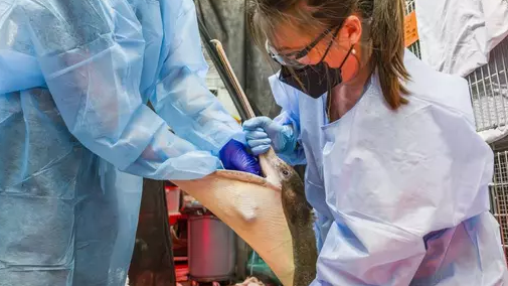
range to pixel (370, 130): 38.0 inches
the safety glasses-the gown sleeve near (191, 91) closer to camera: the safety glasses
the purple latex glove near (239, 158) distance from viewpoint: 45.4 inches
viewer distance to the white towel near (463, 13): 53.6 inches
farther item, pixel (23, 70) vs pixel (480, 84): pixel (480, 84)
the blue latex glove near (269, 136) camera range: 46.8 inches
